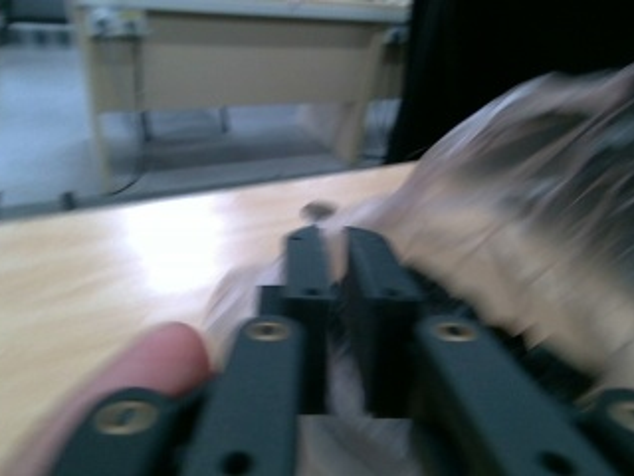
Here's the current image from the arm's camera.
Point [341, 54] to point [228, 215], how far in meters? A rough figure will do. 1.5
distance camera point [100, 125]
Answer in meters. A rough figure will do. 1.5
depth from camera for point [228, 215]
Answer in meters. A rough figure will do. 0.5
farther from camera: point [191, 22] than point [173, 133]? no
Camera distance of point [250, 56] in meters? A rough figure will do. 1.6
